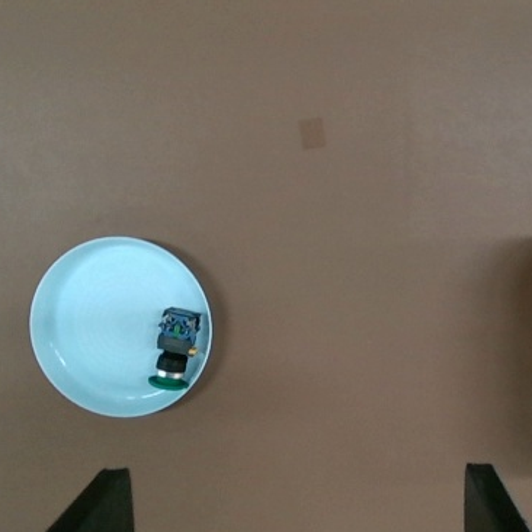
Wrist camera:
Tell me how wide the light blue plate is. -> 0.18 m, roughly.
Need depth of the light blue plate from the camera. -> Maybe 0.58 m.
